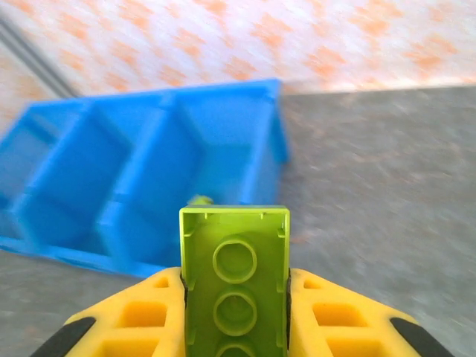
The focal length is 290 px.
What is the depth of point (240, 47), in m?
0.468
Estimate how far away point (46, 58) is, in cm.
60.9
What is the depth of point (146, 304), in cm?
7.0
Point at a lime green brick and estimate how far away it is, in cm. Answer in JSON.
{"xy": [235, 245], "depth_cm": 8.6}
